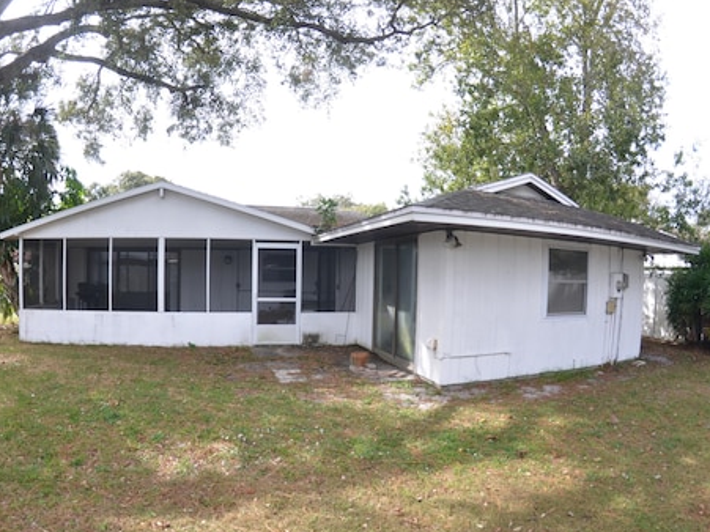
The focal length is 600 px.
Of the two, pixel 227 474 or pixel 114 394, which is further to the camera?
pixel 114 394

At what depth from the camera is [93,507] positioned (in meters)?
4.42

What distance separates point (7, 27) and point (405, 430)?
32.2 feet

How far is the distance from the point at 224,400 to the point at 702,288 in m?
10.2

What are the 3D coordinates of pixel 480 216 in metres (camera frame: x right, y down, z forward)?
(1.55, -0.61, 7.68)

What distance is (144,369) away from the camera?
9.11m

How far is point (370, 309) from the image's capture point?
11614 millimetres

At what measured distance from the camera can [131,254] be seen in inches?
509

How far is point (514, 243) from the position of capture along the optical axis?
9.14 m

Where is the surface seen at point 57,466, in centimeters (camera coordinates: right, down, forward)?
(-268, 181, 511)

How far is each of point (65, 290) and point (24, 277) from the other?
104 cm

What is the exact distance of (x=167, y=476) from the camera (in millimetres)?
5064

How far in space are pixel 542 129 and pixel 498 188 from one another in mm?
7163

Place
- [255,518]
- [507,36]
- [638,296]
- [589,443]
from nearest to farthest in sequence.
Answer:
1. [255,518]
2. [589,443]
3. [638,296]
4. [507,36]

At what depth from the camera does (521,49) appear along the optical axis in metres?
18.2

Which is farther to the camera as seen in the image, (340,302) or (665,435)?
(340,302)

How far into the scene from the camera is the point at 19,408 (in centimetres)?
655

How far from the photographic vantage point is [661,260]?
20.7 meters

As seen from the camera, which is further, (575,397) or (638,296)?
(638,296)

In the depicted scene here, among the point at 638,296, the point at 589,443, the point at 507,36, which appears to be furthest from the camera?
the point at 507,36

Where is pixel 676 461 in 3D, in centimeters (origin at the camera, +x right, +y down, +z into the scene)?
(301, 185, 591)

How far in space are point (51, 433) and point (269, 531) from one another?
2.99 m

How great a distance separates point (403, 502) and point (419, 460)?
961 millimetres
